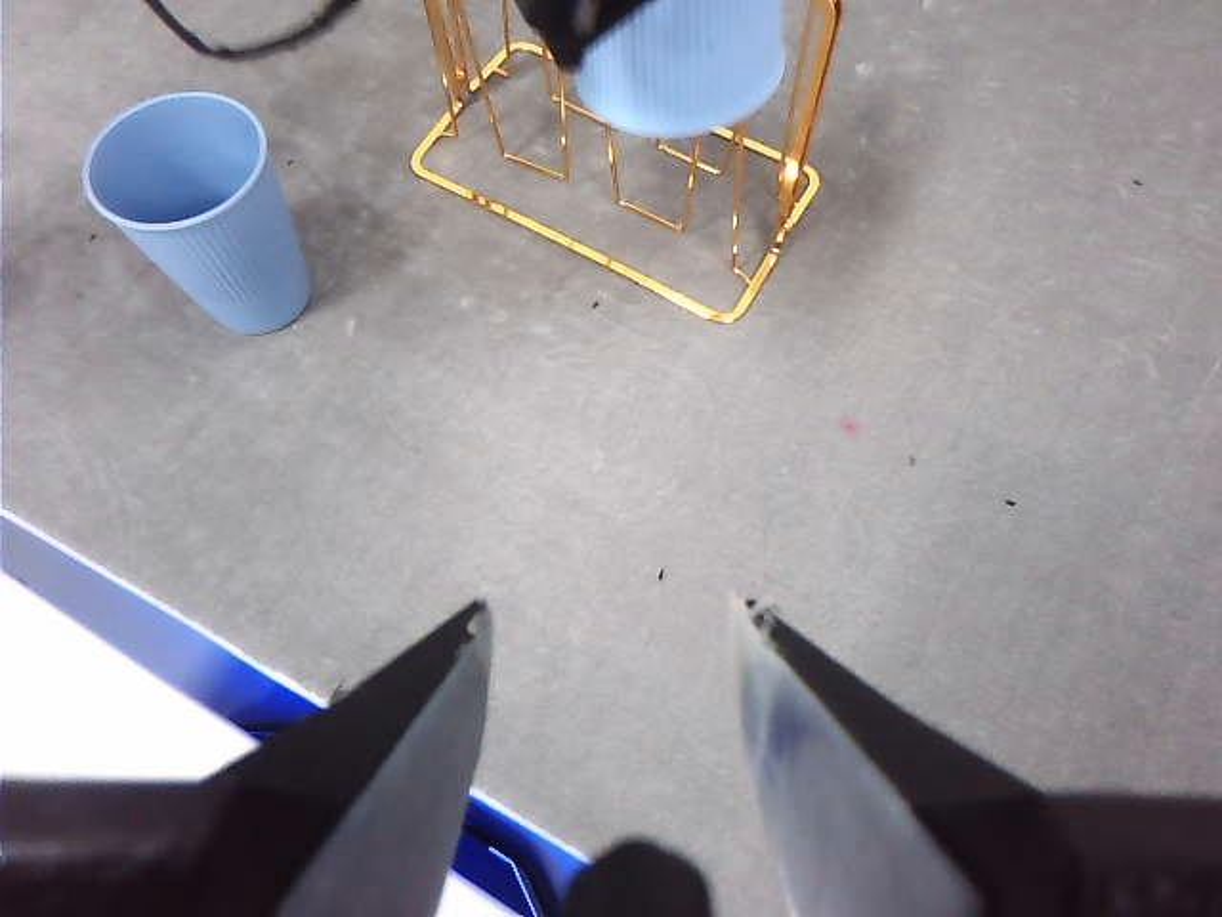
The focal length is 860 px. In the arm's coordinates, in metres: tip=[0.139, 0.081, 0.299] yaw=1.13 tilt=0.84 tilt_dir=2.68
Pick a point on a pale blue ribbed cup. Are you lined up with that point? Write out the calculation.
Pale blue ribbed cup: pixel (180, 172)
Spot straight below the gripper: (601, 818)
Gap right in the picture: about -0.226 m
Gap up in the picture: about 0.300 m
Picture right, in the arm's axes = (cos(yaw), sin(yaw)) = (cos(1.13), sin(1.13)) = (0.427, 0.904)
Picture up, in the arm's axes = (-sin(yaw), cos(yaw)) = (-0.904, 0.427)
Move = gap right * picture right + gap up * picture up = -0.226 * (0.427, 0.904) + 0.300 * (-0.904, 0.427) = (-0.368, -0.076) m
Target = tip + move = (0.139, 0.081) + (-0.368, -0.076) = (-0.229, 0.005) m
Distance to move = sqrt((-0.368)^2 + (-0.076)^2) = 0.376 m
Lined up (within 0.02 m)? 0.376 >= 0.02, so no
